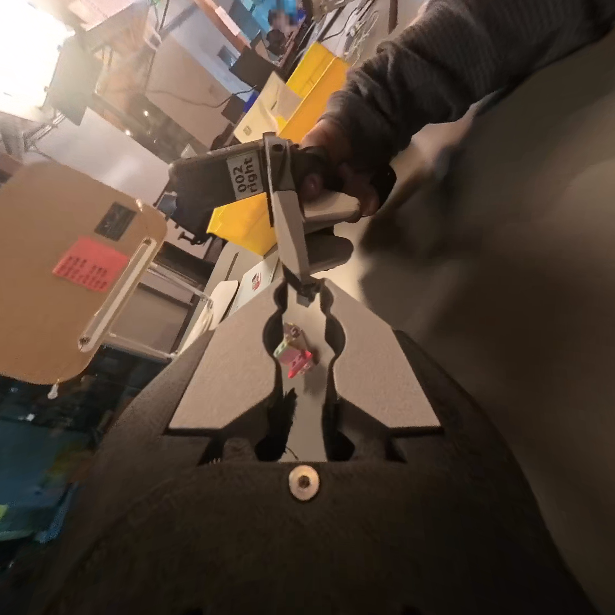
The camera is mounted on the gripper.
Question: Tell me how far it is between point x=336, y=11 and point x=493, y=25. In m, please. Tell me briefly.
Answer: Estimated: 1.530 metres.

Question: Which lies at a shorter distance from the camera: point x=505, y=301 or point x=3, y=380? Tell me briefly.
Answer: Point x=505, y=301 is in front.

Question: how far is point x=505, y=301 from point x=0, y=271 in real life
In m, please. Tell me briefly.
Answer: Straight line: 0.628 metres.

Question: what depth is point x=336, y=11 at
In m, please. Tell me briefly.
Answer: It's about 1.171 metres away.

Question: Determine the additional camera distance of point x=0, y=271 over point x=610, y=282. In m, please. Tell me briefly.
Answer: Looks like 0.282 metres.

Question: Checking: how far is point x=493, y=25 from my camera right now, in m? Tell me briefly.
Answer: The camera is 0.171 metres from point x=493, y=25.

Question: How far away from the viewer does point x=270, y=185 sit, in m? Tell me briefly.
Answer: Close to 0.180 metres.

